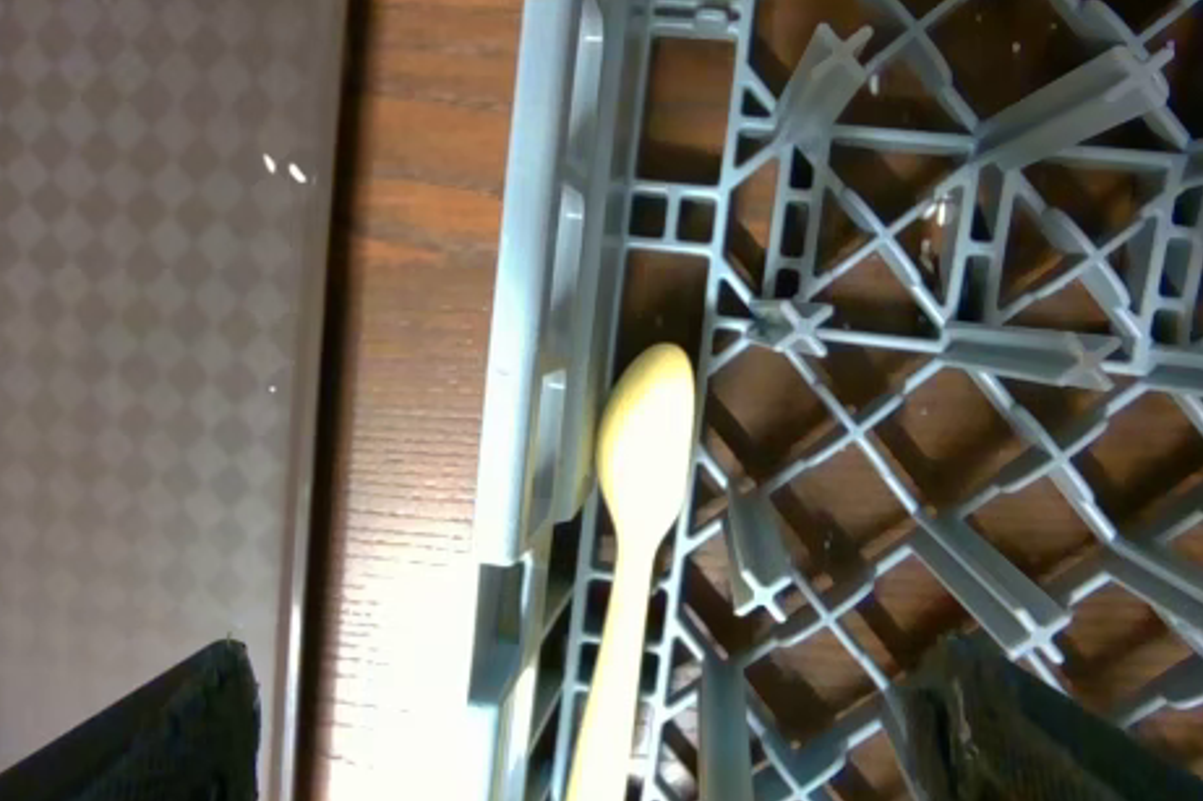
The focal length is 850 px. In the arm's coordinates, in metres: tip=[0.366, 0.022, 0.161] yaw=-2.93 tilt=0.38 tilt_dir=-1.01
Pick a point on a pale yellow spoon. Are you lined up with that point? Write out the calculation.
Pale yellow spoon: at (648, 416)
Spot straight below the gripper: (642, 497)
Offset right in the image ≈ 0.000 m
Offset up in the image ≈ 0.021 m
Image right, in the arm's axes = (cos(yaw), sin(yaw)) = (cos(-2.93), sin(-2.93)) = (-0.978, -0.210)
Image up, in the arm's axes = (-sin(yaw), cos(yaw)) = (0.210, -0.978)
Move = offset right * image right + offset up * image up = 0.000 * (-0.978, -0.210) + 0.021 * (0.210, -0.978) = (0.004, -0.021) m
Goal = tip + move = (0.366, 0.022) + (0.004, -0.021) = (0.370, 0.001) m
Length of the move = sqrt(0.004^2 + (-0.021)^2) = 0.021 m
Lined up (within 0.02 m)? 0.021 >= 0.02, so no
